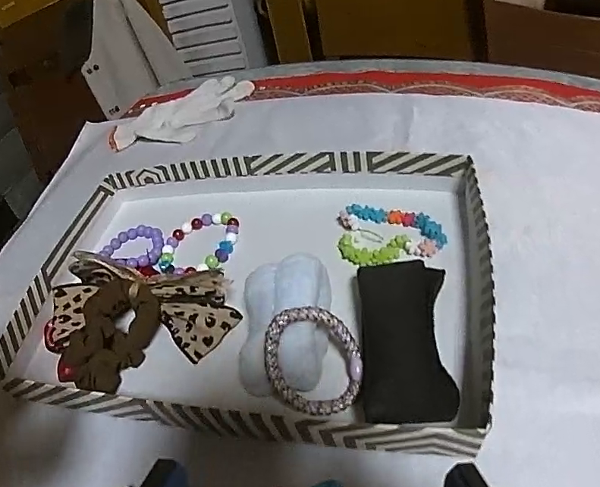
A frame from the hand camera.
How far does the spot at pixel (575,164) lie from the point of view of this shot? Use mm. 383
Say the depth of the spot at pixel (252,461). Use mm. 229
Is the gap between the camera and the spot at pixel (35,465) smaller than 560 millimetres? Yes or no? Yes
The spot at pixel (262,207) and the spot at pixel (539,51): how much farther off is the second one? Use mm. 415
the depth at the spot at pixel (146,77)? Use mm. 1010
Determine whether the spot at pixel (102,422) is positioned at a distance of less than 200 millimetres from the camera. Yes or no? No
